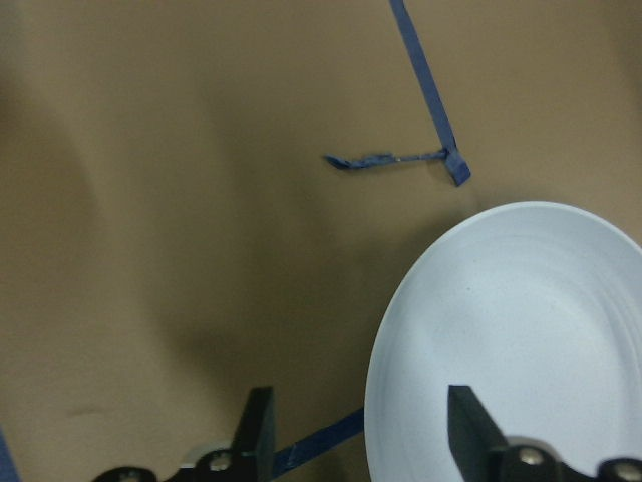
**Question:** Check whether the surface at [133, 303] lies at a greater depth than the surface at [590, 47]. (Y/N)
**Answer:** N

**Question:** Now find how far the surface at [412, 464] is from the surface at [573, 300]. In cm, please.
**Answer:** 13.1 centimetres

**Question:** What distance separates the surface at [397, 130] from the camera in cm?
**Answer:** 24.7 centimetres

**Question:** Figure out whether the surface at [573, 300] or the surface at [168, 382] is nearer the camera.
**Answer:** the surface at [168, 382]

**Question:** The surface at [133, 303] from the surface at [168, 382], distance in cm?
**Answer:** 3.6 centimetres

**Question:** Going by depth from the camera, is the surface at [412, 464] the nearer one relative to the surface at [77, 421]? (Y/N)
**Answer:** N

